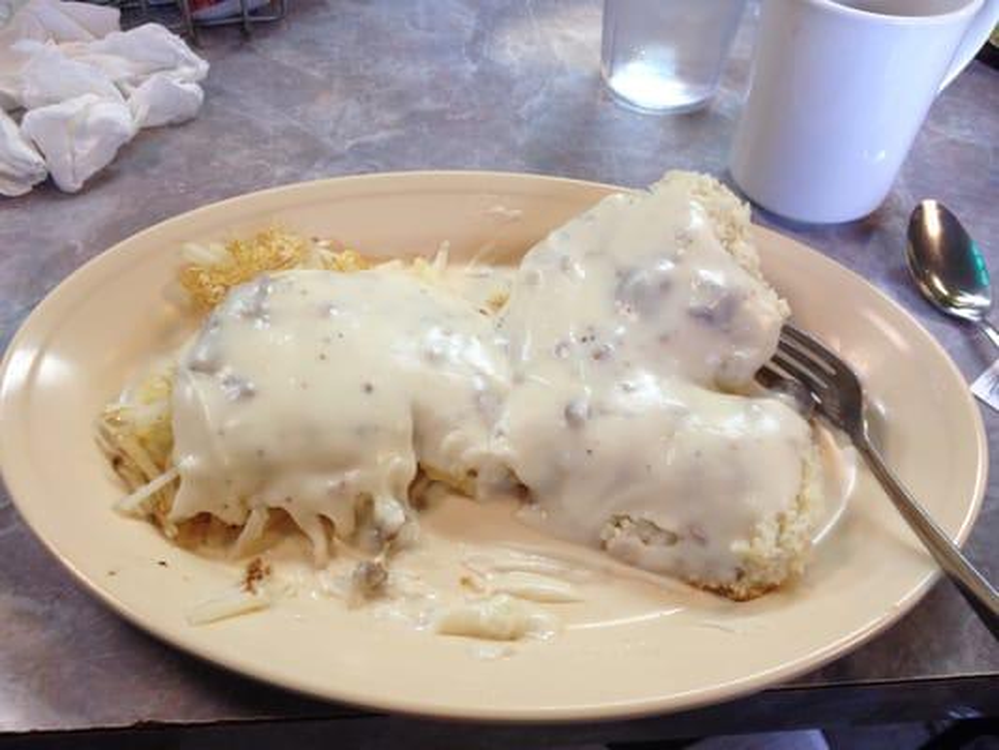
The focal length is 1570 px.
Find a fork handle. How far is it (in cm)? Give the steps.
Pixel: (938, 542)
Edges: (859, 441), (998, 638)
Span in pixels = √((998 - 859)² + (638 - 441)²) = 241 px
Real span ≈ 6.3 cm
Depth = focal length · real span / span in pixels = 1570 · 6.3 / 241 = 41.0 cm
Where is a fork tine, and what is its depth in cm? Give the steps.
Pixel: (810, 347)
Edges: (780, 330), (842, 366)
Span in pixels = √((842 - 780)² + (366 - 330)²) = 72 px
Real span ≈ 2.2 cm
Depth = focal length · real span / span in pixels = 1570 · 2.2 / 72 = 48.0 cm
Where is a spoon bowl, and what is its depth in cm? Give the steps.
Pixel: (949, 265)
Edges: (919, 205), (998, 345)
Span in pixels = √((998 - 919)² + (345 - 205)²) = 161 px
Real span ≈ 5.6 cm
Depth = focal length · real span / span in pixels = 1570 · 5.6 / 161 = 54.6 cm
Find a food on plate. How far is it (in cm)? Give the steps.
Pixel: (488, 404)
Edges: (105, 409), (791, 409)
Span in pixels = 791 - 105 = 686 px
Real span ≈ 19.0 cm
Depth = focal length · real span / span in pixels = 1570 · 19.0 / 686 = 43.5 cm
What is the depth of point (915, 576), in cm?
41.2
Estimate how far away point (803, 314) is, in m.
0.494
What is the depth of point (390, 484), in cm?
43.2
